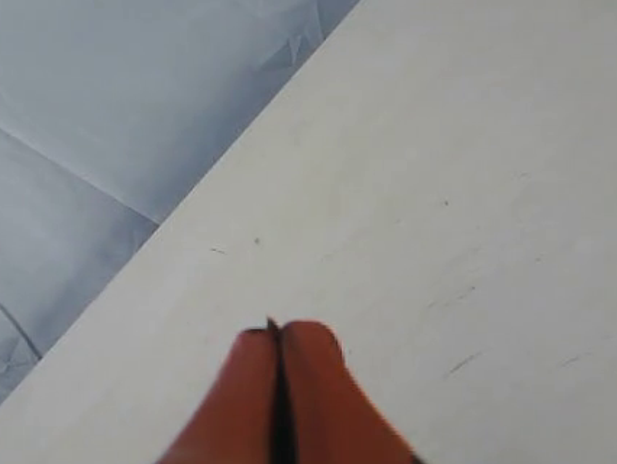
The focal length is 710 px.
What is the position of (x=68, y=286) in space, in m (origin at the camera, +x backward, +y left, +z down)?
(-0.800, 0.270, 0.061)

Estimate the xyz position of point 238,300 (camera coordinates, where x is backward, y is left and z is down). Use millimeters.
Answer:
(-533, 52, 51)

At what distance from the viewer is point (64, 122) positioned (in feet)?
2.28

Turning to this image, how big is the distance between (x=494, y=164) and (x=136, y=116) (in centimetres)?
42.0

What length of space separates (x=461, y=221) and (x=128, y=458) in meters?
0.30

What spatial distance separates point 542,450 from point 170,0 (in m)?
0.52

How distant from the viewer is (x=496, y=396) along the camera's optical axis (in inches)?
12.81

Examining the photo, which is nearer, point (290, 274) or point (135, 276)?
point (290, 274)

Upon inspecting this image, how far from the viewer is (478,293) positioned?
14.39 inches

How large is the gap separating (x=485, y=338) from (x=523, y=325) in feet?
0.06

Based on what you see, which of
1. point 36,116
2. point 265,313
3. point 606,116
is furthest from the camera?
point 36,116

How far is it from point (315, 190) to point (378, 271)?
12.7 cm

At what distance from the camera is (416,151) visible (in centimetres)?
47.0

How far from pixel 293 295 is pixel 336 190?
85mm

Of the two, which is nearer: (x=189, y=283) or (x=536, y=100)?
(x=536, y=100)

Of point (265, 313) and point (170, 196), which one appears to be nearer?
point (265, 313)

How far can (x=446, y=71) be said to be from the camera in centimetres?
49.6

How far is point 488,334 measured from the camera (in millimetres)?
347

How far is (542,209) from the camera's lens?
365mm

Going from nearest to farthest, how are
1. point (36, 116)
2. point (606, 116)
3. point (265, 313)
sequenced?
1. point (606, 116)
2. point (265, 313)
3. point (36, 116)

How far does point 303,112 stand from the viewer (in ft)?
2.07

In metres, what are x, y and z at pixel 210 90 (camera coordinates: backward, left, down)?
(-0.718, 0.100, -0.144)

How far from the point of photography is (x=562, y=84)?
404mm
